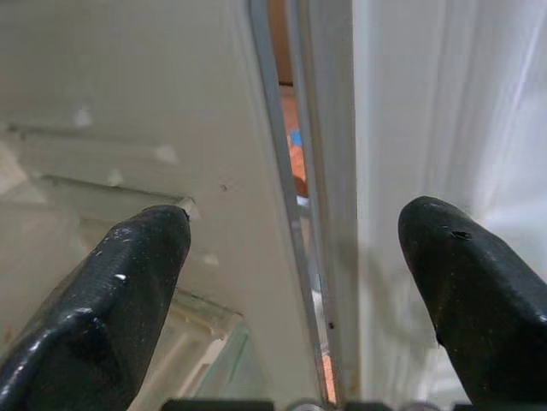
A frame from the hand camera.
Q: What's the range from the camera to the spot at pixel <228, 62>?
A: Approx. 23.0 centimetres.
Q: I'd like the distance from the camera to the spot at pixel <224, 38>.
A: Approx. 22.0 centimetres.
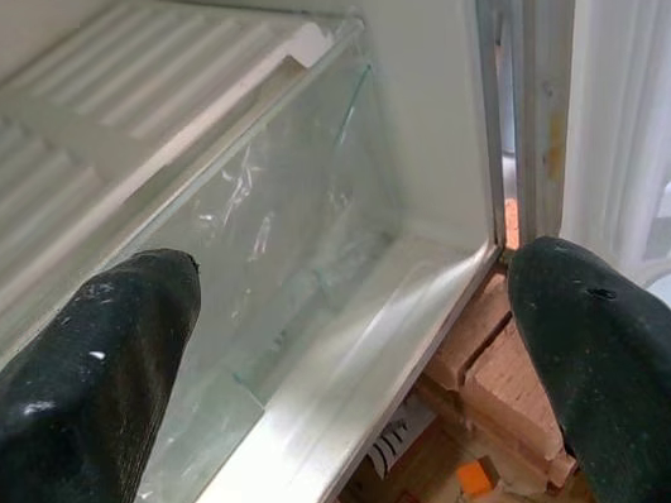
Q: What's the range from the camera to the spot at pixel <248, 330>?
A: Approx. 40.1 centimetres.
Q: I'd like the distance from the camera to the spot at pixel <521, 442>.
A: Approx. 46.7 centimetres.
